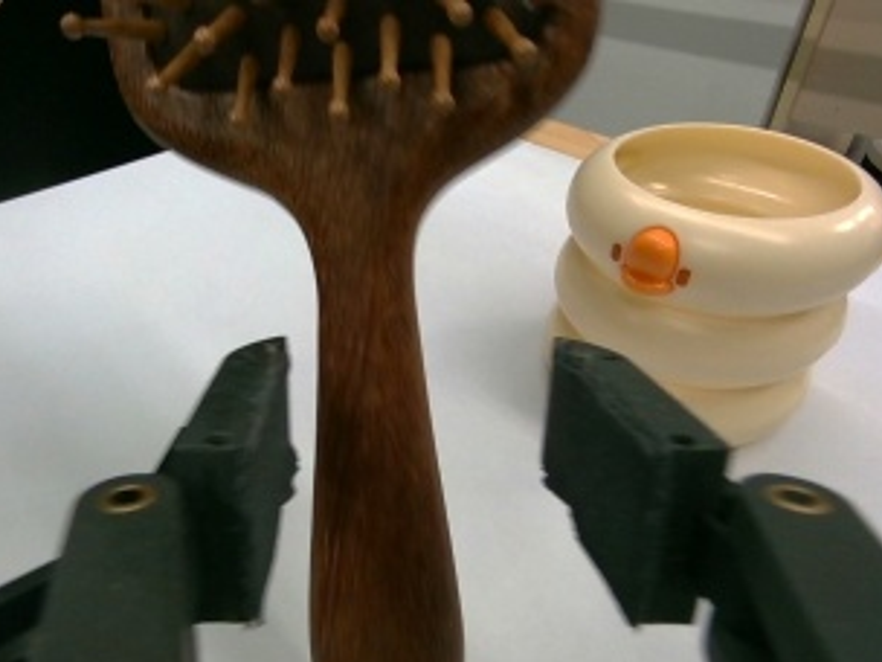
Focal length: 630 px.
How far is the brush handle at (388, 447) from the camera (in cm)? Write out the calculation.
Physical size ≈ 2.1 cm
Opposite edges: (316, 449), (432, 446)
Size in the image = sqrt((432 - 316)^2 + (449 - 446)^2) = 116 px
Depth = focal length * physical size / size in the image = 630 * 2.1 / 116 = 11.4 cm
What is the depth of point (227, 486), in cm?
7.0
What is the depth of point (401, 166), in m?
0.11
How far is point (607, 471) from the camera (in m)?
0.08
